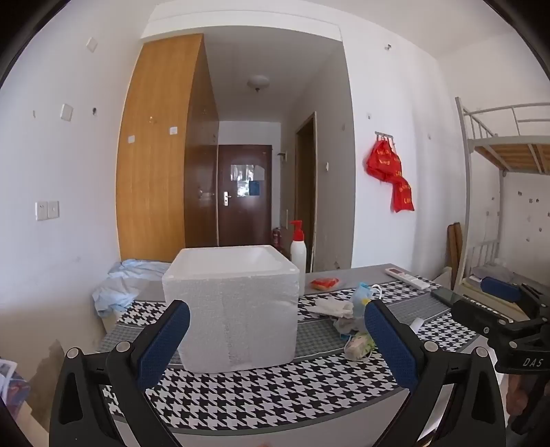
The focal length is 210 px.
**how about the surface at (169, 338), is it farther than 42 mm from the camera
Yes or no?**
yes

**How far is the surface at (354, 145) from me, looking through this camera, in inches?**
The surface at (354, 145) sits about 57.1 in away.

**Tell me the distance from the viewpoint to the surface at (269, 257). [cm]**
It's 34.2 cm away.

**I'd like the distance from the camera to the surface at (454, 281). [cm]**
I'd say 175.5 cm.

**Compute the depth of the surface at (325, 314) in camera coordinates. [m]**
The depth is 0.441 m.

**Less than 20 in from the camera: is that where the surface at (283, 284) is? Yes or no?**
yes

